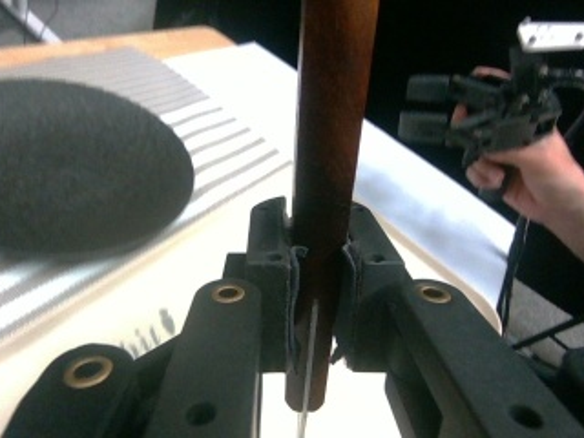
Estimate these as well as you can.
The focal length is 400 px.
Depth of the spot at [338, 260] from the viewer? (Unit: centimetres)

8.9

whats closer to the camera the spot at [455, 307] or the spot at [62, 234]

spot at [455, 307]

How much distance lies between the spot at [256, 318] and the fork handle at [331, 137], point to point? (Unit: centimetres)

3.7

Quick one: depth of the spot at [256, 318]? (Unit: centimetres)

6.6

